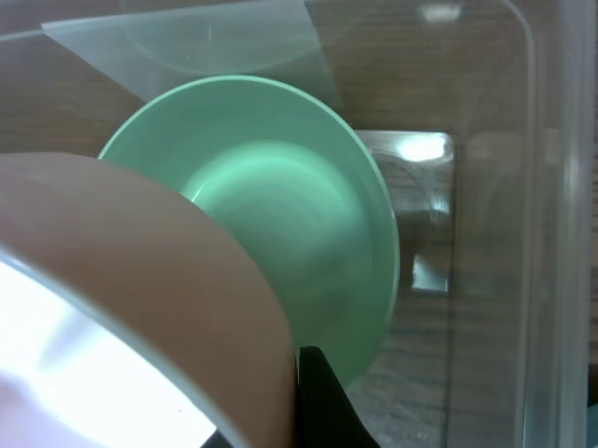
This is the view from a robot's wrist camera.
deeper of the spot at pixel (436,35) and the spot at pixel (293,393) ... the spot at pixel (436,35)
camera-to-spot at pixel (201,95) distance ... 15.0 cm
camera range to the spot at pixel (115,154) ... 15.3 cm
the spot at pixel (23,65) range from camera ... 23.3 cm
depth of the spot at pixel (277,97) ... 14.8 cm
